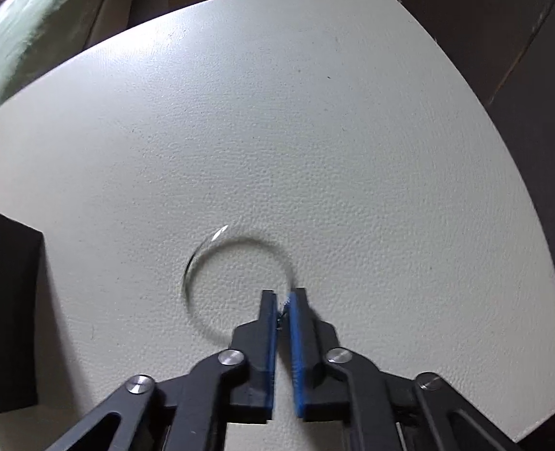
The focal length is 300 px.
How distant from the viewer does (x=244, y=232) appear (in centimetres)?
13.1

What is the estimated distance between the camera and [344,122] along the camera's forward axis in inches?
5.51

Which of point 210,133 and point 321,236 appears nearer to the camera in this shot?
point 321,236

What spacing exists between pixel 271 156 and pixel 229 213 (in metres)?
0.034

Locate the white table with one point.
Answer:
(276, 108)

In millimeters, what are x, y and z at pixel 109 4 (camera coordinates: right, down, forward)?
(-499, -653, 590)

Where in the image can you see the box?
[3, 310]

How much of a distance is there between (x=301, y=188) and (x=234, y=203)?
3.1 centimetres

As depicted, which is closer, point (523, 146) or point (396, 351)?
point (396, 351)

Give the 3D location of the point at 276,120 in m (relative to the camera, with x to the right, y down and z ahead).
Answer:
(-0.001, -0.053, 0.145)

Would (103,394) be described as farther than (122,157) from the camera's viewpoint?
No

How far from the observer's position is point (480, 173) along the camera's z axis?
0.400 feet

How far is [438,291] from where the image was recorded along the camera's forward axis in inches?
4.39

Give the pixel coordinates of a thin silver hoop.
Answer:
(198, 263)

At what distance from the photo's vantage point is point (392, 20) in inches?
6.25

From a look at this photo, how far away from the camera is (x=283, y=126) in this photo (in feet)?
0.472

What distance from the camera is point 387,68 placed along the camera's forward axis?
0.147 metres

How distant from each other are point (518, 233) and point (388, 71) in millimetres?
113

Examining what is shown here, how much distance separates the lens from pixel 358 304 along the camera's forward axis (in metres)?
0.116

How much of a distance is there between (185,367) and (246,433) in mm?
39
